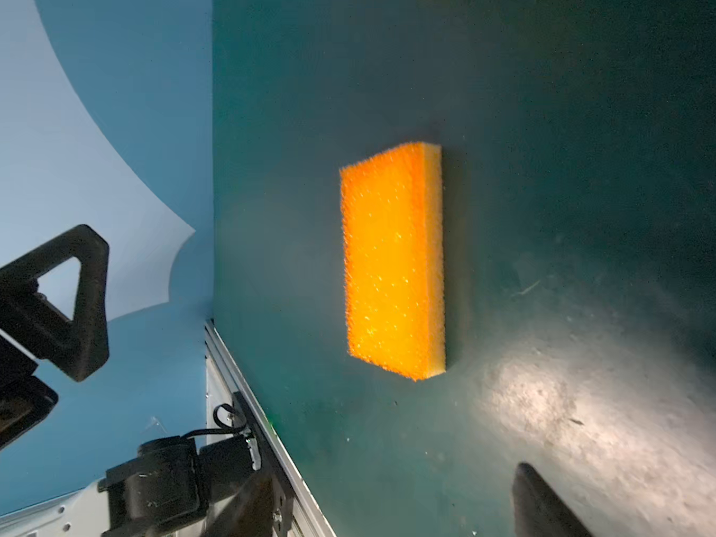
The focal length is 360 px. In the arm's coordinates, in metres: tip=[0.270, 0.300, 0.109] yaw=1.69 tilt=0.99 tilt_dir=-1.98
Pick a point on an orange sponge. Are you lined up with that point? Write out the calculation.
Orange sponge: at (391, 188)
Spot straight below the gripper: (550, 407)
Gap right in the image ≈ -0.076 m
Gap up in the image ≈ 0.096 m
Image right, in the arm's axes = (cos(yaw), sin(yaw)) = (cos(1.69), sin(1.69)) = (-0.119, 0.993)
Image up, in the arm's axes = (-sin(yaw), cos(yaw)) = (-0.993, -0.119)
Move = gap right × image right + gap up × image up = -0.076 × (-0.119, 0.993) + 0.096 × (-0.993, -0.119) = (-0.086, -0.087) m
Target = tip + move = (0.270, 0.300) + (-0.086, -0.087) = (0.184, 0.213) m
Length of the move = √((-0.086)² + (-0.087)²) = 0.122 m
Lined up (within 0.02 m)? 0.122 ≥ 0.02, so no
